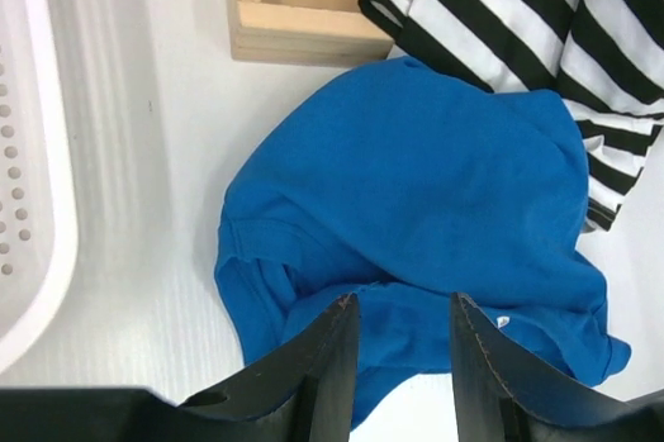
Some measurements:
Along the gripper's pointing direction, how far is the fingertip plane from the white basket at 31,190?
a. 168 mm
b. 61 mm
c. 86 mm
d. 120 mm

d.

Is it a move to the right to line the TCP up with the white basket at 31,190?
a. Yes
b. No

b.

